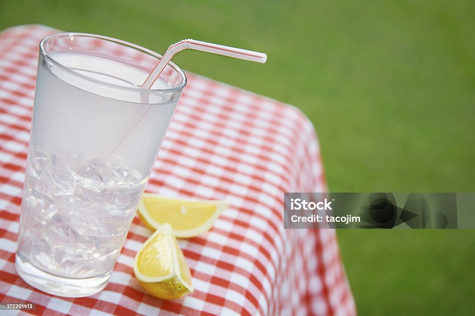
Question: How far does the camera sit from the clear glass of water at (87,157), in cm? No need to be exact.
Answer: 40 cm or so.

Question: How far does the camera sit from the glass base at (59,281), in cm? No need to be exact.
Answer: 43 cm or so.

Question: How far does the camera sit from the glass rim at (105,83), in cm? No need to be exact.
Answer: 38 cm or so.

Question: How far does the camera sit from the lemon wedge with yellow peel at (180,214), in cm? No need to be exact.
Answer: 52 cm or so.

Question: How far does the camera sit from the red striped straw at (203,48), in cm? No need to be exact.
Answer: 41 cm or so.

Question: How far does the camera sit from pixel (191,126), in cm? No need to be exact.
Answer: 68 cm or so.

